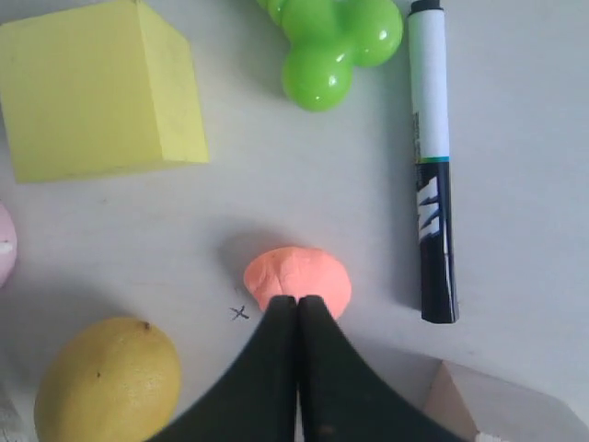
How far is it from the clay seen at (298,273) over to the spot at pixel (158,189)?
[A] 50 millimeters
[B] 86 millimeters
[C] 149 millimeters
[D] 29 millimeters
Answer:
B
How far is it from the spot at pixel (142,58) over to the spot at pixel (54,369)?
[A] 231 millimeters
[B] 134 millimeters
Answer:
B
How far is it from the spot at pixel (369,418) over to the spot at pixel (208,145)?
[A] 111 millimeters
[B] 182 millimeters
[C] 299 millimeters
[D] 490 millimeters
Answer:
B
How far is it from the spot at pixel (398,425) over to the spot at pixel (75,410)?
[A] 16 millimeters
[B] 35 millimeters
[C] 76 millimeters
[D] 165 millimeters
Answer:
D
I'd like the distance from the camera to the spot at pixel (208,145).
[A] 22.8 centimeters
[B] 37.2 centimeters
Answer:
A
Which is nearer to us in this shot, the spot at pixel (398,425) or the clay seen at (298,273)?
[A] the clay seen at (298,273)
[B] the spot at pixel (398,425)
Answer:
B
